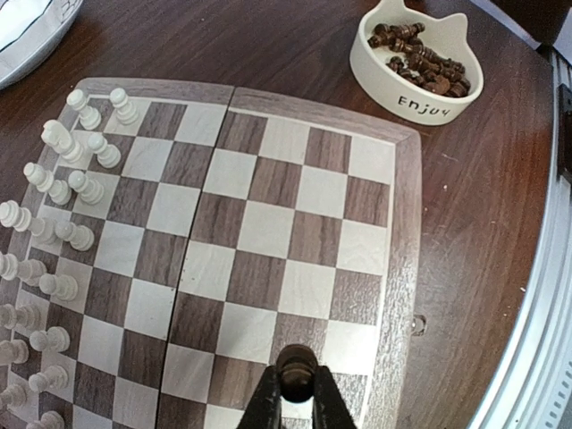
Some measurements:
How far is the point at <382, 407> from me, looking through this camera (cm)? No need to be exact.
15 cm
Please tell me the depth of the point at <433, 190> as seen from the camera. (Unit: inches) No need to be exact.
9 in
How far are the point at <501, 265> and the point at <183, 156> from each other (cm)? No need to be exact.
26 cm
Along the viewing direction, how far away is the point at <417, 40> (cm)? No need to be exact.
25 cm
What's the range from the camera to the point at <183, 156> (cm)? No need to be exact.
18 cm
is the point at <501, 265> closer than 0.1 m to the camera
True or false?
false
